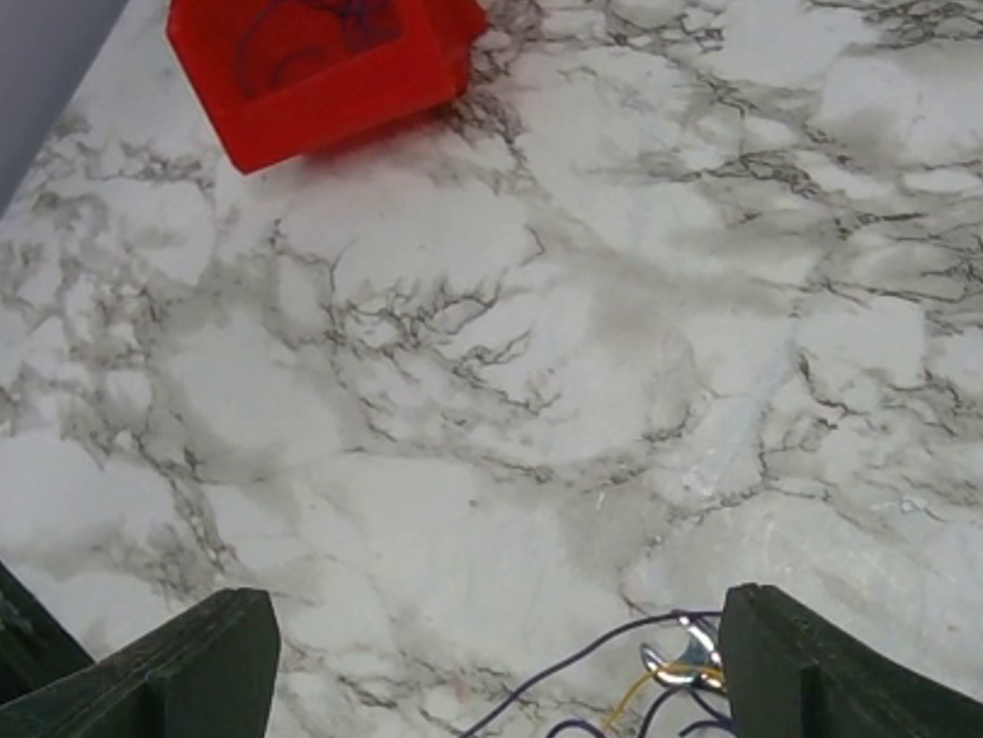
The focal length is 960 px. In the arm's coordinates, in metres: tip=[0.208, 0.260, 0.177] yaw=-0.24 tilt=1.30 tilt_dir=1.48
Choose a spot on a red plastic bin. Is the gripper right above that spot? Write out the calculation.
Red plastic bin: at (324, 23)
Where the gripper would land: (773, 732)
Error right in the image ~ -0.185 m
Error up in the image ~ 0.362 m
Image right, in the arm's axes = (cos(yaw), sin(yaw)) = (cos(-0.24), sin(-0.24)) = (0.971, -0.238)
Image up, in the arm's axes = (-sin(yaw), cos(yaw)) = (0.238, 0.971)
Move = error right * image right + error up * image up = -0.185 * (0.971, -0.238) + 0.362 * (0.238, 0.971) = (-0.093, 0.396) m
New position = tip + move = (0.208, 0.260) + (-0.093, 0.396) = (0.115, 0.656) m
Distance to move = sqrt((-0.093)**2 + 0.396**2) = 0.407 m
Lined up (within 0.02 m)? 0.407 >= 0.02, so no
